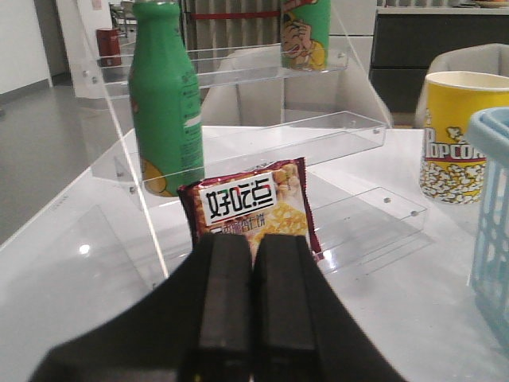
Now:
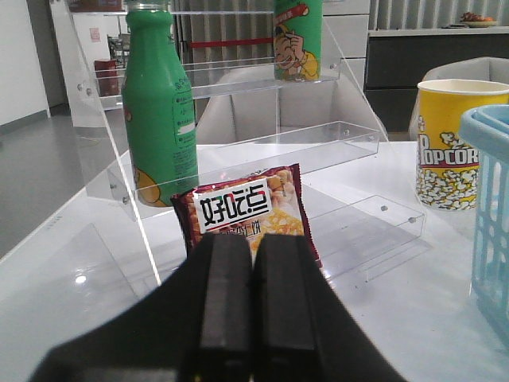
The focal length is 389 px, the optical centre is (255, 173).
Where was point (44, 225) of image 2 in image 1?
[50, 206]
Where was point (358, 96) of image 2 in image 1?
[364, 84]
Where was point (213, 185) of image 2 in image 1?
[219, 178]
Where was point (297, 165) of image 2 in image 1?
[302, 158]
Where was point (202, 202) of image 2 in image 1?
[208, 195]
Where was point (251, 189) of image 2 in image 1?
[257, 182]
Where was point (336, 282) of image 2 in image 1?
[338, 274]
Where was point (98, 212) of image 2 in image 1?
[103, 194]
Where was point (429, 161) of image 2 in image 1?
[435, 155]
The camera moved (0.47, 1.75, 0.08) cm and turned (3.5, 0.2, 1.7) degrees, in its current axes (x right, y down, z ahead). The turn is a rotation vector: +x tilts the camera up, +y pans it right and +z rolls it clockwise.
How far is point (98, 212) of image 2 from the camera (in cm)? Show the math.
In image 1: (103, 194)
Lens distortion: small
Without the rotation = (103, 194) rotated by (-3.5, -0.2, -1.7) degrees = (102, 223)
Shift in y = 223 − 212 = 11 px
Pixels from centre = 223 − 173 = 50 px
Depth = (focal length × move down − pixels from centre × move ahead) ÷ shift = (389 × 1.75 − 50 × 0.08) ÷ 11 = (680.75 − 4) ÷ 11 = 676.75 ÷ 11 = 61.5 cm
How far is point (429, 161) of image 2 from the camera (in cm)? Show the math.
In image 1: (435, 155)
Lens distortion: small
Without the rotation = (435, 155) rotated by (-3.5, -0.2, -1.7) degrees = (433, 173)
Shift in y = 173 − 161 = 12 px
Pixels from centre = 173 − 173 = 0 px
Depth = (focal length × move down − pixels from centre × move ahead) ÷ shift = (389 × 1.75 − 0 × 0.08) ÷ 12 = (680.75 − 0) ÷ 12 = 680.75 ÷ 12 = 56.7 cm
